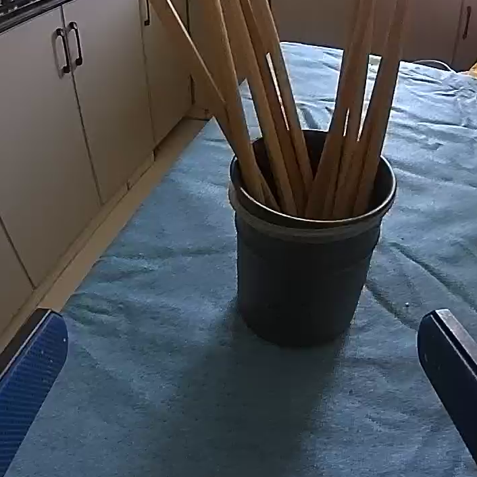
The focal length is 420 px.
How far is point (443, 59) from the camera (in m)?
1.40
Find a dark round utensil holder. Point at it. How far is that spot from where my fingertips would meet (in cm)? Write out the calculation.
Where the fingertips would meet: pixel (243, 299), depth ≈ 13.1 cm
Dark round utensil holder: pixel (301, 271), depth ≈ 18.8 cm
Ahead = object depth − fingertip depth = 18.8 − 13.1 = 5.7 cm
Right of the fingertips ≈ 2.7 cm
Down from the fingertips ≈ 0.2 cm
Distance = √(ahead² + right² + down²) = √(5.7² + 2.7² + 0.2²) = 6.3 cm
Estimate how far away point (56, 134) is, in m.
1.04
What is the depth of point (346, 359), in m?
0.22
